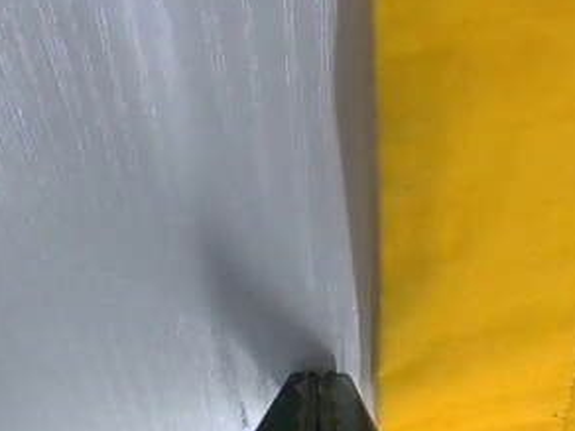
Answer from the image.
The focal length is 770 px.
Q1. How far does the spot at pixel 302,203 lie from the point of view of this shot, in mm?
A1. 121mm

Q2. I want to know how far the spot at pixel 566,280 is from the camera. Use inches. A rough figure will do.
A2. 5in

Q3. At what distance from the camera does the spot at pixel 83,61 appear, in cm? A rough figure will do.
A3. 10cm

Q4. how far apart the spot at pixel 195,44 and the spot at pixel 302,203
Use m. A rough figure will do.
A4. 0.03m

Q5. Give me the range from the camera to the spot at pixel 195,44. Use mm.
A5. 104mm

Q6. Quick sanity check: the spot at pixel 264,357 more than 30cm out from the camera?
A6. No

